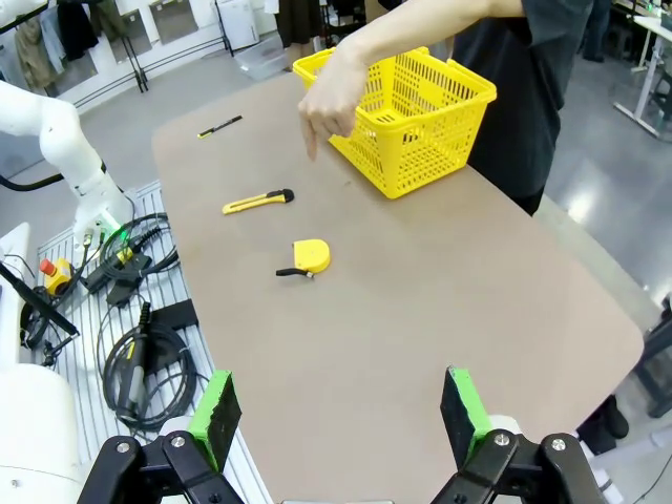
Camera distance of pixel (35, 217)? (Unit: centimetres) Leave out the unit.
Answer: 244.6
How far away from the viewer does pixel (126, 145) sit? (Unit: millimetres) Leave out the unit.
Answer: 2798
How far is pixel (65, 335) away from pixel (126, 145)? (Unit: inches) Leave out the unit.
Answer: 102.3
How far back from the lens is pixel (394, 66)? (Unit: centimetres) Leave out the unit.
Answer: 79.2
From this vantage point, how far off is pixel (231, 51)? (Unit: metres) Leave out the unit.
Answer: 3.579
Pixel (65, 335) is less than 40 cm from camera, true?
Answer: no
